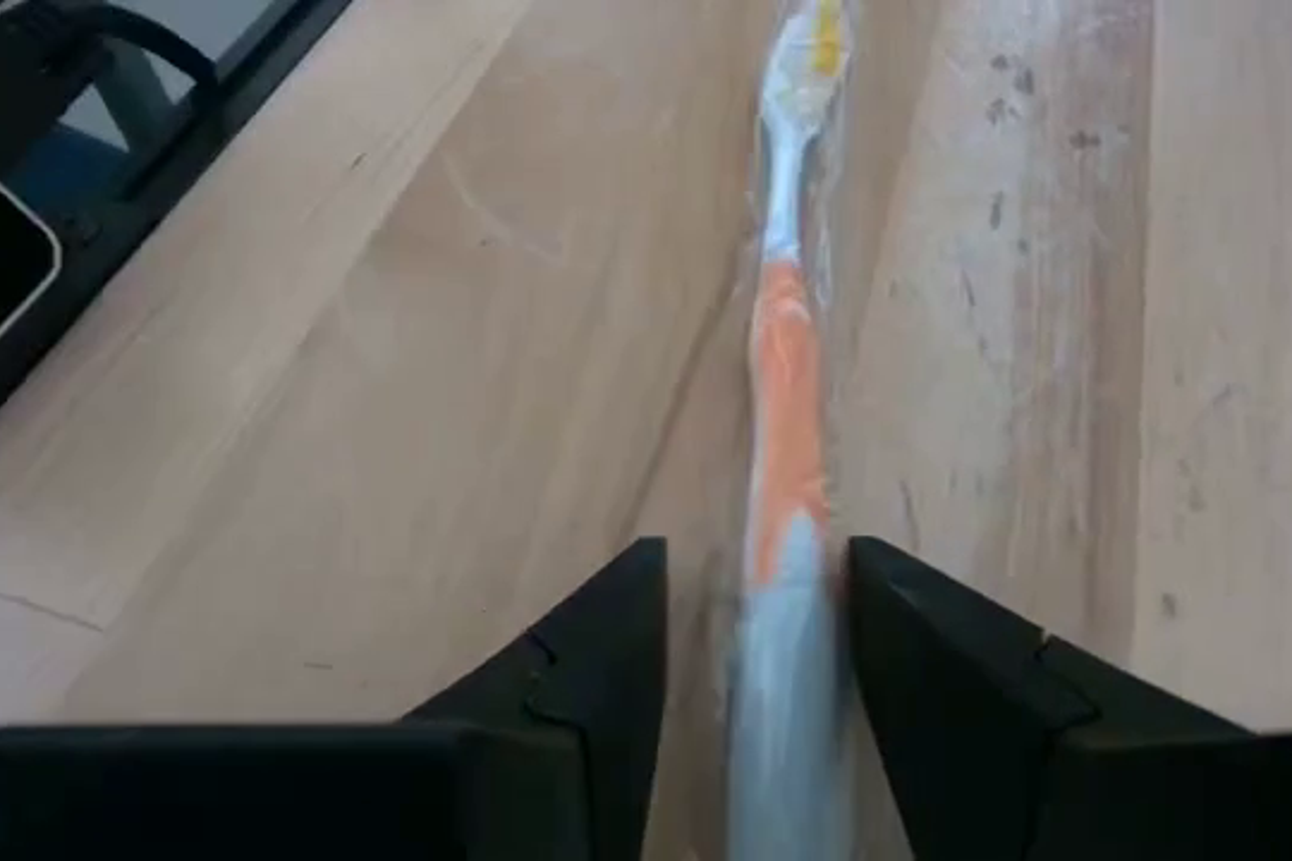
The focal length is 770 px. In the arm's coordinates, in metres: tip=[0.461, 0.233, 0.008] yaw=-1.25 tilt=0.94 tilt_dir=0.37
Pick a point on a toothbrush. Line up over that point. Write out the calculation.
Toothbrush: pixel (785, 788)
Where the gripper would land: (755, 564)
Error right in the image ~ 0.002 m
Error up in the image ~ -0.030 m
Image right, in the arm's axes = (cos(yaw), sin(yaw)) = (cos(-1.25), sin(-1.25)) = (0.315, -0.949)
Image up, in the arm's axes = (-sin(yaw), cos(yaw)) = (0.949, 0.315)
Move = error right * image right + error up * image up = 0.002 * (0.315, -0.949) + (-0.030) * (0.949, 0.315) = (-0.028, -0.011) m
New position = tip + move = (0.461, 0.233) + (-0.028, -0.011) = (0.433, 0.222) m
Distance to move = sqrt((-0.028)**2 + (-0.011)**2) = 0.030 m
Lined up before moving (within 0.02 m)? 0.030 >= 0.02, so no
